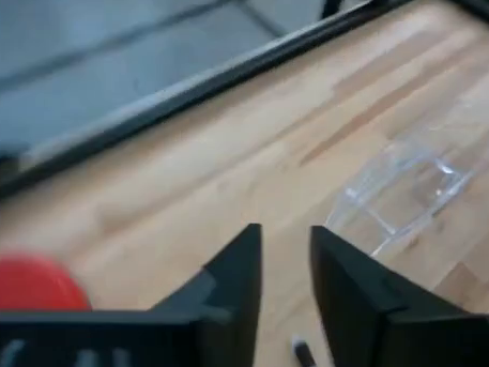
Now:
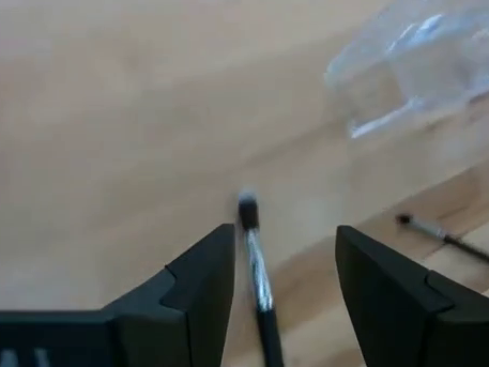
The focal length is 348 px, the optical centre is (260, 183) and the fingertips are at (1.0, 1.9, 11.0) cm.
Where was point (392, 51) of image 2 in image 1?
[362, 199]
